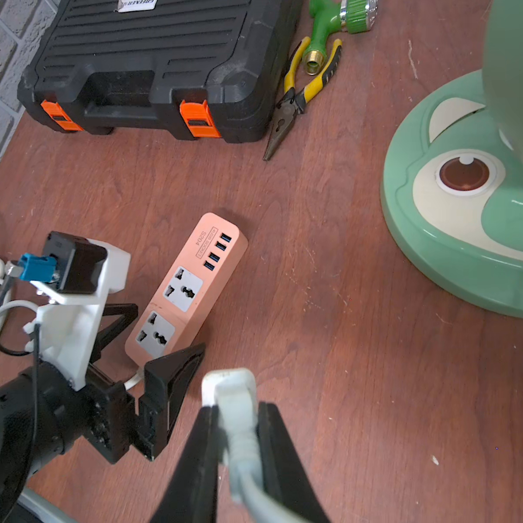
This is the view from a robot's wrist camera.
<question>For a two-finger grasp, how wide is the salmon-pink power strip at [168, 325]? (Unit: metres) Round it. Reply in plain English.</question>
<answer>Measured across, the salmon-pink power strip at [168, 325] comes to 0.06 metres.</answer>
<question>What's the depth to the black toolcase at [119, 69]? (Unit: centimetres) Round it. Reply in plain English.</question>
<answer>The black toolcase at [119, 69] is at a depth of 37 centimetres.</answer>
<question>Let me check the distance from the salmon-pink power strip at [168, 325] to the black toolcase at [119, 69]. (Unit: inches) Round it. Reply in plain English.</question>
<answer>The black toolcase at [119, 69] lies at a distance from the salmon-pink power strip at [168, 325] of about 12 inches.</answer>
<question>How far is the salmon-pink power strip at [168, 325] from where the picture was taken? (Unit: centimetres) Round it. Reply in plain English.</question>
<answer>The salmon-pink power strip at [168, 325] appears at a camera distance of 29 centimetres.</answer>
